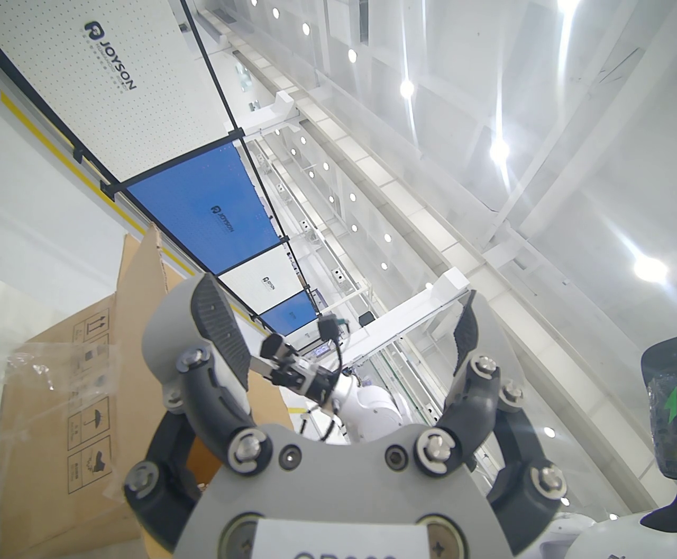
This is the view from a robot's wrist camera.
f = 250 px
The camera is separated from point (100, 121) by 1.57 metres.
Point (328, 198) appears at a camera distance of 11.16 metres.
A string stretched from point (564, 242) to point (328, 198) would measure 8.49 metres.
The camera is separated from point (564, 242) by 6.58 metres.
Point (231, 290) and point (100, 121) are 2.39 metres apart.
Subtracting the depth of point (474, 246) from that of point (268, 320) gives -3.48 metres.
